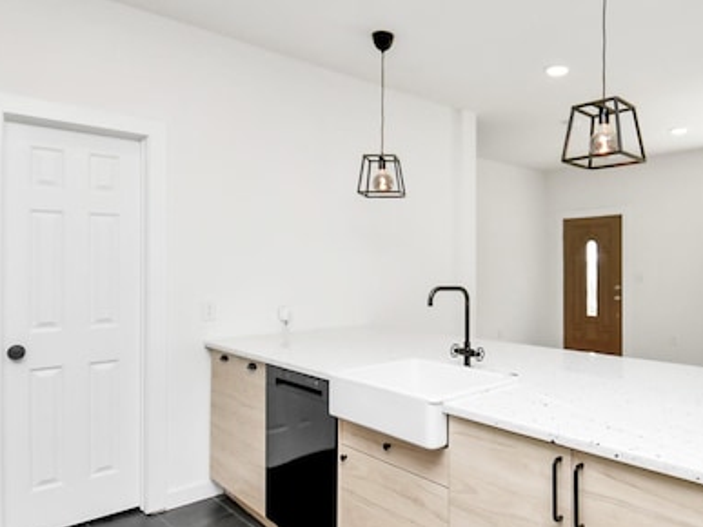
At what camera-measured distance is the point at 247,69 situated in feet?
11.1

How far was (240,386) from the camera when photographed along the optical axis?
289cm

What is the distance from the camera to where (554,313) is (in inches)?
285

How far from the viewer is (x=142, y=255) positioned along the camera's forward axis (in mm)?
3103

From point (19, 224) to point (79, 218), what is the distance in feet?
0.79

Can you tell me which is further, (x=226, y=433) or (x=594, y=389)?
(x=226, y=433)

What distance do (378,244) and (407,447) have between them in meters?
2.29

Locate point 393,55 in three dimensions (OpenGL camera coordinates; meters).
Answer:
(0.28, 1.30, -3.43)

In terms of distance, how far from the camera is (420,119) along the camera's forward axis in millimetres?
4243

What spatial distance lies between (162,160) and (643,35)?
2.75m

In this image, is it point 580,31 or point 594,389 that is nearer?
point 594,389

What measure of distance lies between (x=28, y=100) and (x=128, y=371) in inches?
54.2

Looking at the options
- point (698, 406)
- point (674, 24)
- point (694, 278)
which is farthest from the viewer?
point (694, 278)

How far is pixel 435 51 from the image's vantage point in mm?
3329

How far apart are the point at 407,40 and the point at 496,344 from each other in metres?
1.82

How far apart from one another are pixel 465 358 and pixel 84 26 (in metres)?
2.43

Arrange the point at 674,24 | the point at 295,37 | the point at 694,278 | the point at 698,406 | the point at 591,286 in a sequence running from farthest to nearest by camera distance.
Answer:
the point at 591,286 → the point at 694,278 → the point at 295,37 → the point at 674,24 → the point at 698,406

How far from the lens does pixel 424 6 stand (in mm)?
2753

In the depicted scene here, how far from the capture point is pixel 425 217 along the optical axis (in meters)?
4.28

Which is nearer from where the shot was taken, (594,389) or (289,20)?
(594,389)

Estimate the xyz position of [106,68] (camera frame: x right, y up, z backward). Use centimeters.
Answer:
(-119, 97, -296)

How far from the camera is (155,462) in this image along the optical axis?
3046 millimetres

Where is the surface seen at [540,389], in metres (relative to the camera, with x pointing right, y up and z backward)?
(0.65, -0.43, -1.80)
